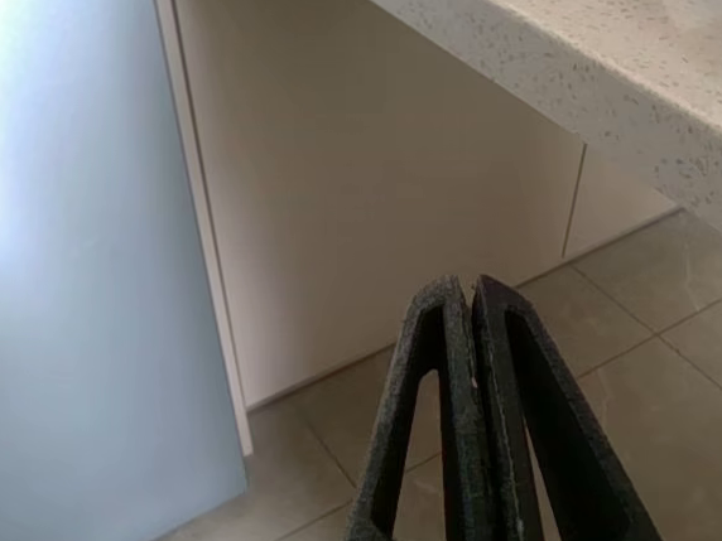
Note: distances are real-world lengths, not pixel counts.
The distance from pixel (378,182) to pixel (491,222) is 24.6 centimetres.
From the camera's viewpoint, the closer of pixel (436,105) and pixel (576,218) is pixel (436,105).
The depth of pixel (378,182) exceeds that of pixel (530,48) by 63.0 centimetres.
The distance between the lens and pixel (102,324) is 81.7 centimetres.
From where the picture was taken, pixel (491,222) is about 118.6 centimetres away.
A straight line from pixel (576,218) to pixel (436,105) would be 41.0 centimetres long.
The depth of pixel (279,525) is 107.8 centimetres.
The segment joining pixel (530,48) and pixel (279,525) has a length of 84.7 centimetres.
